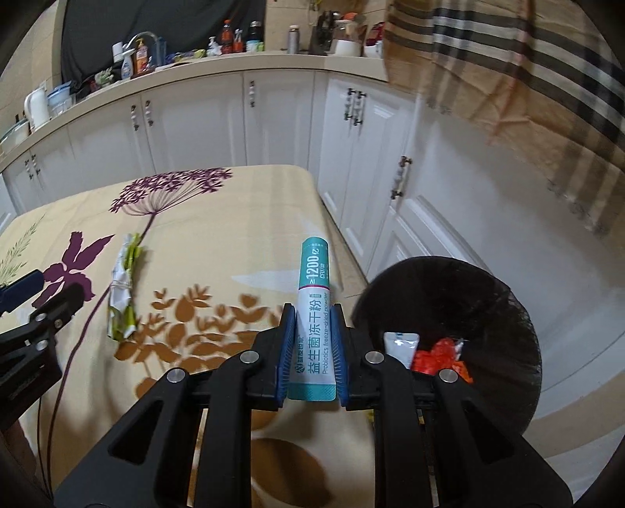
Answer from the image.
viewer distance to pixel (356, 141) = 72.8 centimetres
pixel (275, 131) depth = 94.6 centimetres
direct distance pixel (260, 55)–pixel (249, 285) = 93.0 centimetres
farther one between pixel (422, 400) and pixel (249, 285) = pixel (249, 285)
camera depth of pixel (156, 152) = 81.8 centimetres
range pixel (275, 131) to pixel (156, 152) = 53.6 centimetres
pixel (260, 55) distance to camera = 67.0 centimetres
